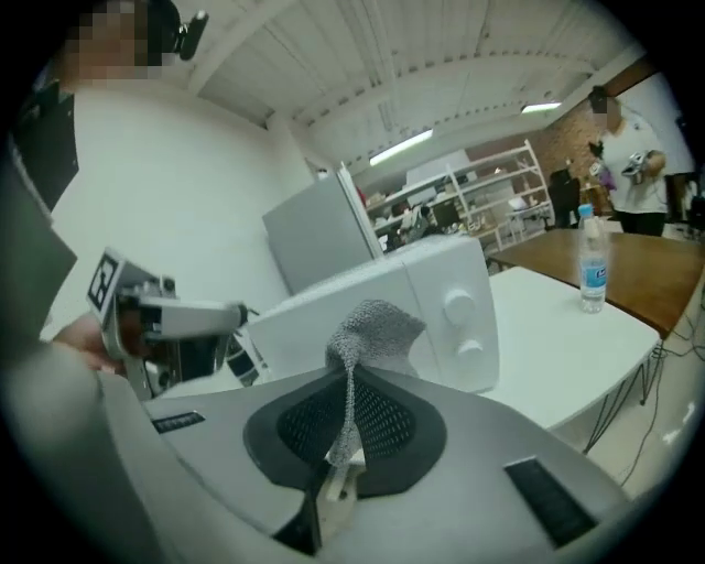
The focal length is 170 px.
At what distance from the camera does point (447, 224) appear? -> Maybe 2.579 metres.
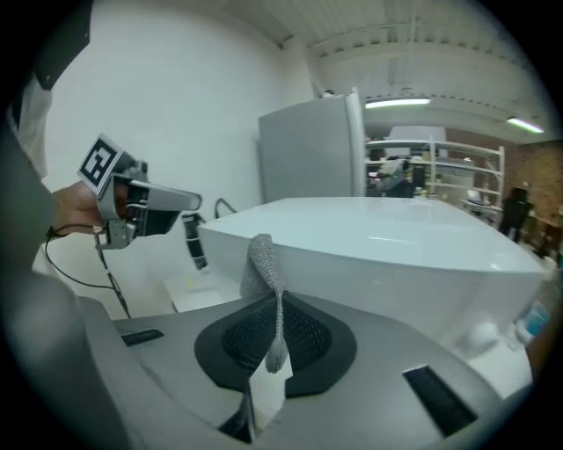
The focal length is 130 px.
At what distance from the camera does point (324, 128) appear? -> Maybe 0.572 metres.
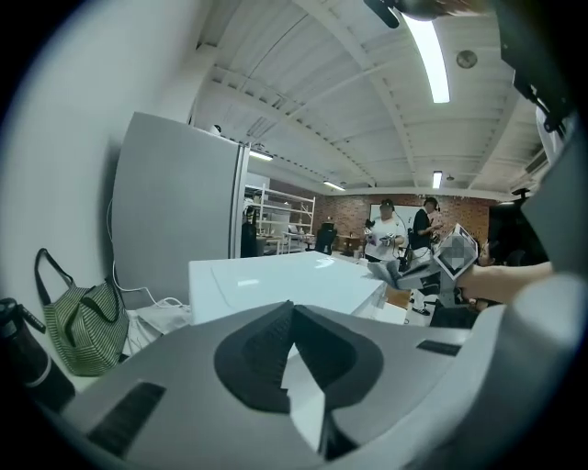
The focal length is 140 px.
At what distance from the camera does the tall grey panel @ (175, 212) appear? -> Maybe 0.468 metres.
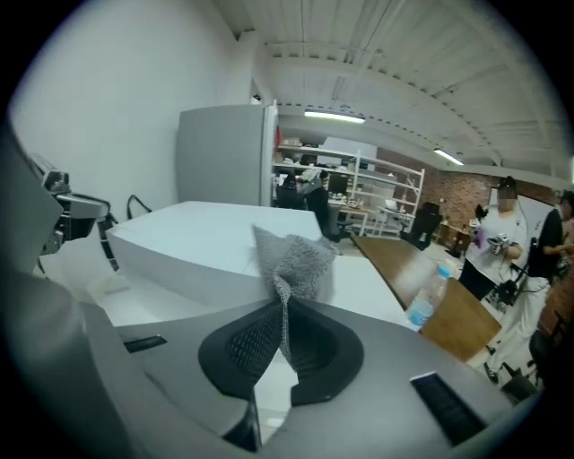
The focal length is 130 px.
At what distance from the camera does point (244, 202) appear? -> Maybe 0.744 metres.
